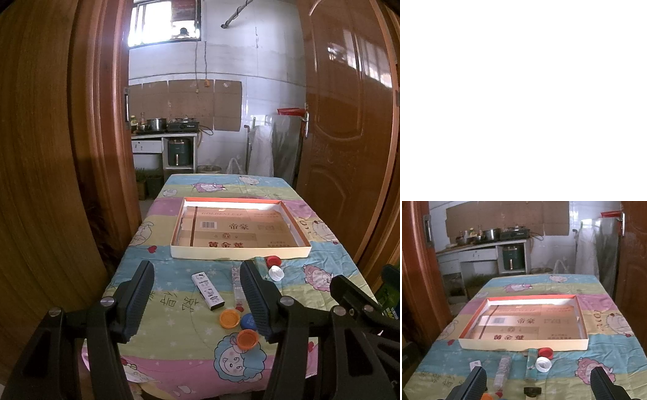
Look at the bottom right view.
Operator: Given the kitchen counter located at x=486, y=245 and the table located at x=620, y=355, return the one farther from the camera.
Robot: the kitchen counter
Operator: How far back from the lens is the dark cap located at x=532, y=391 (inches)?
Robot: around 9.7 inches
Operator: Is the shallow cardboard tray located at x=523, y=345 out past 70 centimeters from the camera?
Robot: no
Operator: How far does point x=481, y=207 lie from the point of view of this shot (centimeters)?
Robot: around 215.2 centimeters
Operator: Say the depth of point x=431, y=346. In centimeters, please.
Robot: around 41.0 centimeters
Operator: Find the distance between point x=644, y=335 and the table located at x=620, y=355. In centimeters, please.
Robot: around 58.3 centimeters
